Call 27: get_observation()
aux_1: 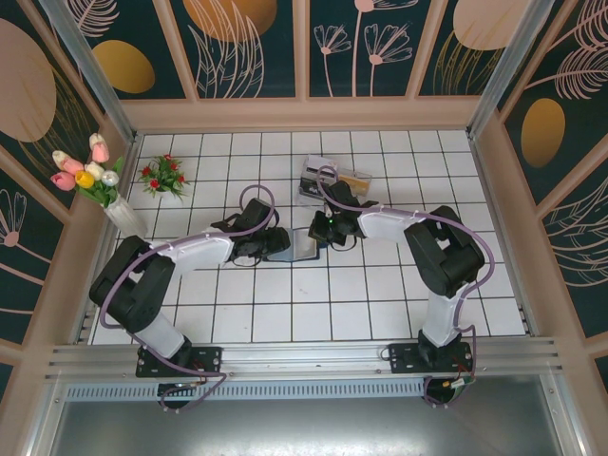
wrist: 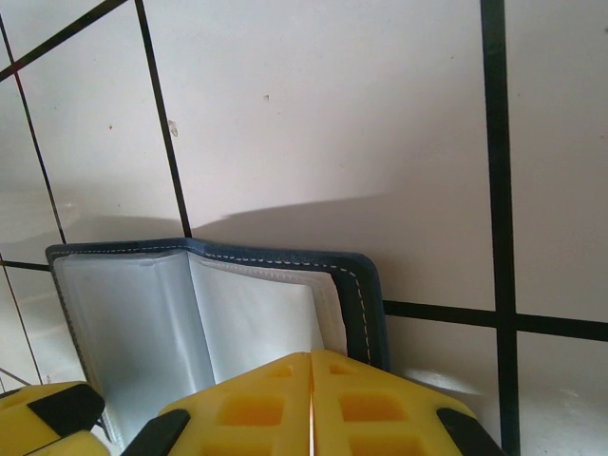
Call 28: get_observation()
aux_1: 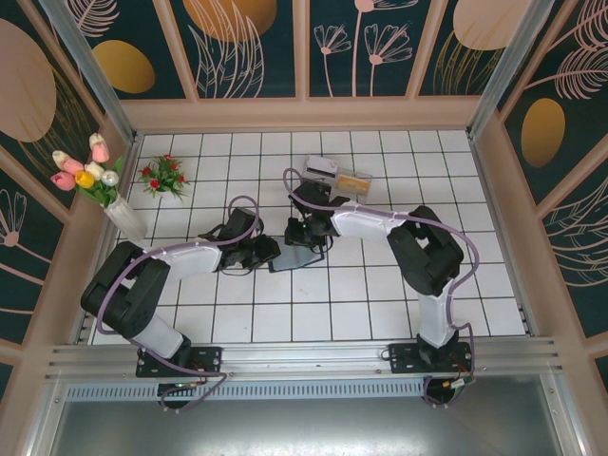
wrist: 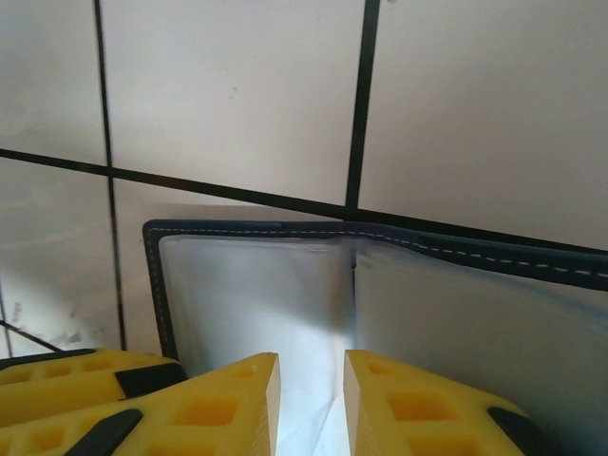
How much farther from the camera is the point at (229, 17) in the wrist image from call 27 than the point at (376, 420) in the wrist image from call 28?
40mm.
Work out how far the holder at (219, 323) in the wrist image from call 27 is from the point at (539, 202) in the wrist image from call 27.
100mm.
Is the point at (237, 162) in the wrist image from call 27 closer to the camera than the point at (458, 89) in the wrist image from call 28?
No.
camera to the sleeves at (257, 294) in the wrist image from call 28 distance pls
123mm.
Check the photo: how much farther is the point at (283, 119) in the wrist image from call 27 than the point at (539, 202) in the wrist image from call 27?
28mm.
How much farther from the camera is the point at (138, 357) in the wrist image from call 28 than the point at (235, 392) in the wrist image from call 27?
67mm.
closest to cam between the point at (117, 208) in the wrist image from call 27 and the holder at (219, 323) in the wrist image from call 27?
The holder at (219, 323) in the wrist image from call 27.
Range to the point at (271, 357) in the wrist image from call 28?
85mm.
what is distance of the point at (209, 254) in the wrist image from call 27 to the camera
121mm.
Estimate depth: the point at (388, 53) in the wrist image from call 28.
92mm.
